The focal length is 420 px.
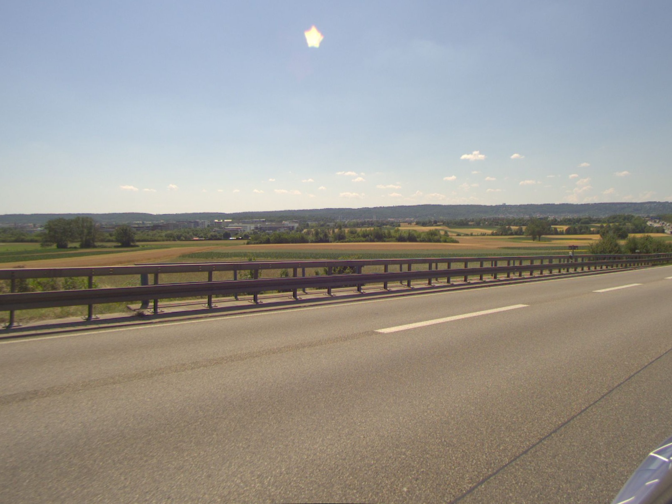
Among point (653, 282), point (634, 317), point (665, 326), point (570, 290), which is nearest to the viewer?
point (665, 326)

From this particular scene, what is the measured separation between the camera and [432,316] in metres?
9.47

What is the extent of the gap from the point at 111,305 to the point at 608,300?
539 inches

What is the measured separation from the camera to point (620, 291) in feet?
49.6

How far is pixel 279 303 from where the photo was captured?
11.3 m

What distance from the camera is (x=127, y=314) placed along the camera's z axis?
909 centimetres

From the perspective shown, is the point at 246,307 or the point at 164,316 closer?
the point at 164,316

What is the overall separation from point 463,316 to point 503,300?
3926 mm

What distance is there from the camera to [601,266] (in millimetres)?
30631

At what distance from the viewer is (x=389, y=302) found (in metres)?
12.3

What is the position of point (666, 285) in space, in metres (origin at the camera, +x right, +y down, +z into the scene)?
(13.68, 1.34, 17.52)

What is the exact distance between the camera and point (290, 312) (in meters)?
10.2

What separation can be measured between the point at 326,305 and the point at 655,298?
400 inches

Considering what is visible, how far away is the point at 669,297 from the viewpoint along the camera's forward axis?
43.7 feet

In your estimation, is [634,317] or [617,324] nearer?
[617,324]

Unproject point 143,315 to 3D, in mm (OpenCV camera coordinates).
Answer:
(-4218, 1339, 9051)

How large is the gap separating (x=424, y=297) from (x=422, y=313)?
334 centimetres

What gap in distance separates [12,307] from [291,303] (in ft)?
19.9

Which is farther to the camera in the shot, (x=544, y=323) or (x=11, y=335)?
(x=544, y=323)

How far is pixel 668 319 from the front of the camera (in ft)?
30.1

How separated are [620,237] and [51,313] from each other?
51497 mm

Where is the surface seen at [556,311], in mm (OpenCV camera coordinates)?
(5310, 1389, 10162)

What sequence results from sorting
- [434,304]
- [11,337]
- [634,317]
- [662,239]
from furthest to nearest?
[662,239]
[434,304]
[634,317]
[11,337]
